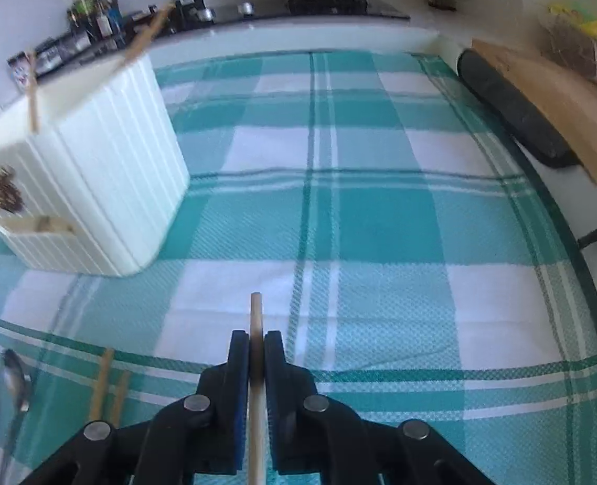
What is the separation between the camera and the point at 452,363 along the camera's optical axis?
157 millimetres

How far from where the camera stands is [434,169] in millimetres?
266

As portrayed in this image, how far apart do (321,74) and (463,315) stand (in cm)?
38.8

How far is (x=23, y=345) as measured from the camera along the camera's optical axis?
16.9 centimetres

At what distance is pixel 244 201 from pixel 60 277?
0.169 meters

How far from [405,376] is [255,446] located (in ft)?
0.301

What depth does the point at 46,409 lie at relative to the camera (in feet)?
0.457

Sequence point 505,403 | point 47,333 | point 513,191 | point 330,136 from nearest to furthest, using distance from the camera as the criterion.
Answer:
point 505,403 → point 47,333 → point 513,191 → point 330,136

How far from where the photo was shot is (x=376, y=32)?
0.456 meters

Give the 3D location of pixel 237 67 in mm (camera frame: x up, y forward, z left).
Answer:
(290, 471, 92)

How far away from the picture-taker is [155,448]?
0.165ft

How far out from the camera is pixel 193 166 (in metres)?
0.293

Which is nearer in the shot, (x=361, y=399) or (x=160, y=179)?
(x=361, y=399)

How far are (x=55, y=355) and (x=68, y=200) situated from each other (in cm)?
11.2

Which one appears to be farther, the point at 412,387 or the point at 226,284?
the point at 226,284

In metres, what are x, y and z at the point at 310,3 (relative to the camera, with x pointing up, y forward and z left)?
(0.548, 0.592, -0.048)

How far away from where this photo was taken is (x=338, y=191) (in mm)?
253

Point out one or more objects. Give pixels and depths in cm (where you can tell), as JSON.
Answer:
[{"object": "holder", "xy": [92, 185], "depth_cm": 15.3}, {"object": "dark roll", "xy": [512, 112], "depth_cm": 26.0}, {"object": "wooden board", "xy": [575, 117]}]
